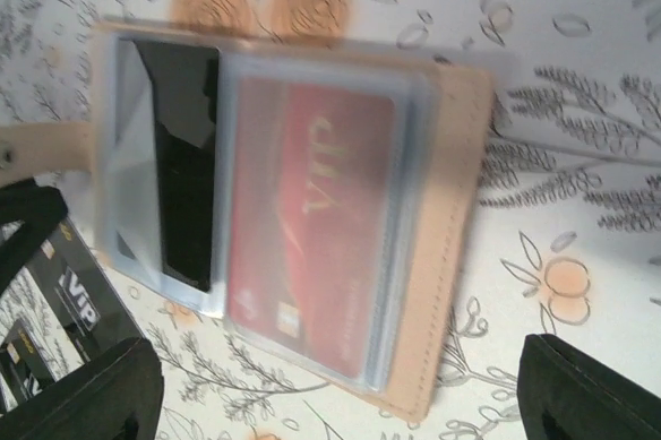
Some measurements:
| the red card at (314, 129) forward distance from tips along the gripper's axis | 61 millimetres |
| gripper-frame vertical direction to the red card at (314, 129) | up |
